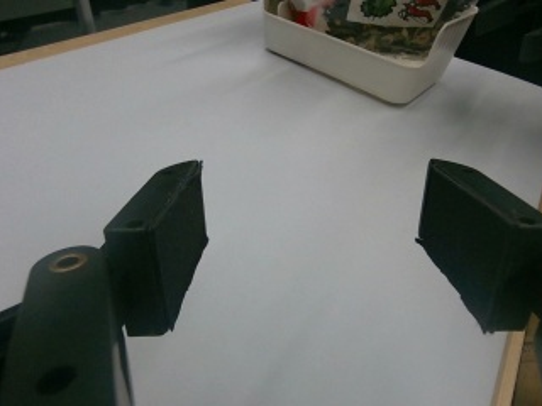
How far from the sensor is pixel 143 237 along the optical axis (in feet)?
0.245

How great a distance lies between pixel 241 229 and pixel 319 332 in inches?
3.55

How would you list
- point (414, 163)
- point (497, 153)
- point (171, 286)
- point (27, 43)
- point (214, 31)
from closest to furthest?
point (171, 286) → point (414, 163) → point (497, 153) → point (214, 31) → point (27, 43)

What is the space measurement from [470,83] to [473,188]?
0.478m

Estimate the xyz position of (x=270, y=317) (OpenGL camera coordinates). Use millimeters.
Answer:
(0, -67, -214)

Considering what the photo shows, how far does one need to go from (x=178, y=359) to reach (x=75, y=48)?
1.358ft

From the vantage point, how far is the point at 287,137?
13.72 inches

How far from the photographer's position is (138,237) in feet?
0.245

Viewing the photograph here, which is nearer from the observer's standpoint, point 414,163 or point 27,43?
point 414,163

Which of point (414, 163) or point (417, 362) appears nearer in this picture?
point (417, 362)

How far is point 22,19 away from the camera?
159.1cm

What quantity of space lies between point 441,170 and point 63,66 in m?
0.438

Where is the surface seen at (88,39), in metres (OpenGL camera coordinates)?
(-0.241, 0.217, -0.500)

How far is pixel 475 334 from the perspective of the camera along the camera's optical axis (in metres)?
0.217

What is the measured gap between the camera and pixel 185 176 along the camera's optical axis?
96 mm

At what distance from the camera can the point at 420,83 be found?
39.9 cm

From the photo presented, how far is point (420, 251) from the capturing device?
0.855ft
